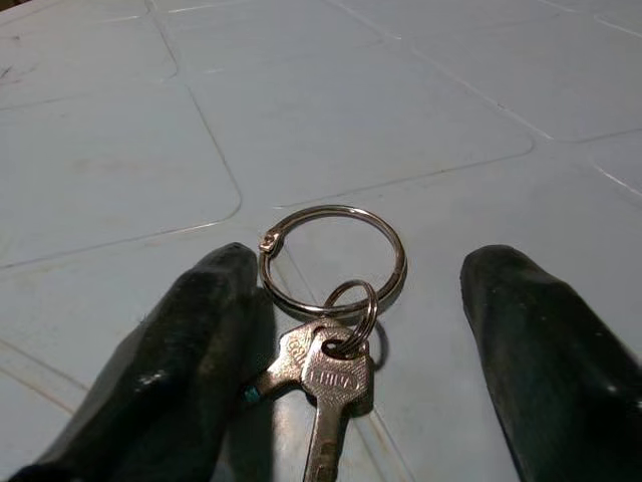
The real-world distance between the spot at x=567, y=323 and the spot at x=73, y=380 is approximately 4.0 inches.
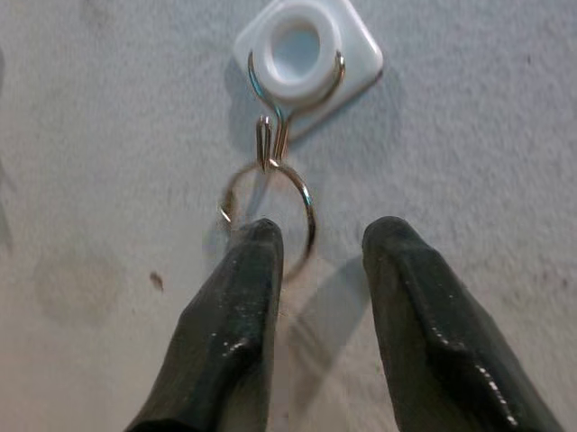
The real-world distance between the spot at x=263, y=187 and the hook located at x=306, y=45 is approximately 1.9 inches.
